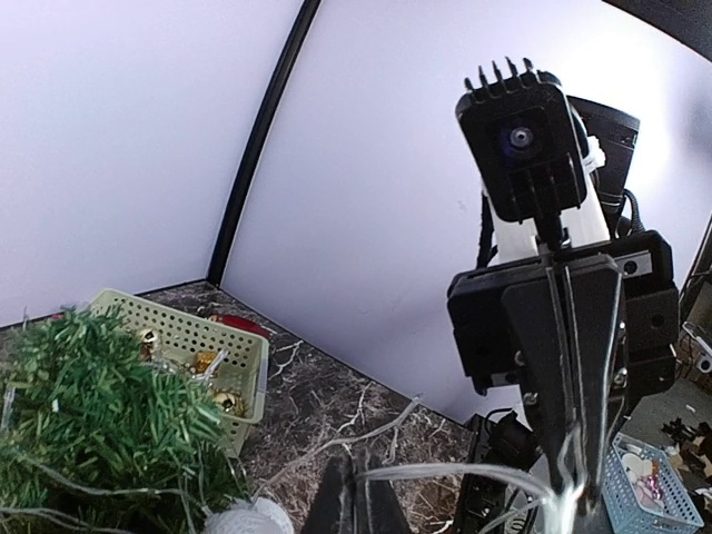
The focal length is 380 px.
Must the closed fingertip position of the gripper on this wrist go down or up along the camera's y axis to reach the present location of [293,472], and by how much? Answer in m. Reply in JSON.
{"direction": "down", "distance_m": 0.220}

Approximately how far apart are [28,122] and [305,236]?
61.8 cm

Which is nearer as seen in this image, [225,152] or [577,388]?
[577,388]

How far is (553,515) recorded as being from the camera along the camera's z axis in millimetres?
75

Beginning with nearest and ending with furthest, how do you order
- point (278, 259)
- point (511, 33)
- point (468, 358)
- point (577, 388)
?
point (577, 388) < point (468, 358) < point (511, 33) < point (278, 259)

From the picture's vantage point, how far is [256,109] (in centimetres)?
84.1

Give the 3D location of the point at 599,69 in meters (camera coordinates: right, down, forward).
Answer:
(0.506, -0.398, 0.576)

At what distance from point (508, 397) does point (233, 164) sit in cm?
81.9

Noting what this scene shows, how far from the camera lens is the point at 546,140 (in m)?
0.107

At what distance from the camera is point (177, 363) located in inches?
22.45

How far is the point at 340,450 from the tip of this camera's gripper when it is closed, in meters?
0.497

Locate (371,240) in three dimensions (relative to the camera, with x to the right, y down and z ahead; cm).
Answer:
(5.2, -5.9, 80.9)

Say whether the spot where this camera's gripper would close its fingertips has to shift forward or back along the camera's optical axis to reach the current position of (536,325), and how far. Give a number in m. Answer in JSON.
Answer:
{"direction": "forward", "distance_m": 0.025}

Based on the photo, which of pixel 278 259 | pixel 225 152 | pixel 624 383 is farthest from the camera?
pixel 278 259

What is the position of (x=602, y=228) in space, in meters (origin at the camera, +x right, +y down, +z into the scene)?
(0.109, -0.017, 0.137)

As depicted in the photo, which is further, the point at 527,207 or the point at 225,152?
the point at 225,152

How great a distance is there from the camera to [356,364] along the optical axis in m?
0.859

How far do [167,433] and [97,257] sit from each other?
0.603m

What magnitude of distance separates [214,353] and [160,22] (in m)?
0.566

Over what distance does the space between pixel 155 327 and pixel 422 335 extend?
1.727ft

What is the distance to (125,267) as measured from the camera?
688 millimetres

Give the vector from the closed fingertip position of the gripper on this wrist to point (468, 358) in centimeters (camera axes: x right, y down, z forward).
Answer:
(5.4, -1.2, 7.5)

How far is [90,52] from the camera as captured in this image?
41.9 cm

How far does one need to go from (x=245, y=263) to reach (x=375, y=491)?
91.2 cm

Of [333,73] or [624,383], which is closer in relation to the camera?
[624,383]

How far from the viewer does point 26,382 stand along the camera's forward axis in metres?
0.115

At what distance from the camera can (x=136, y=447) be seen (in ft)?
0.475
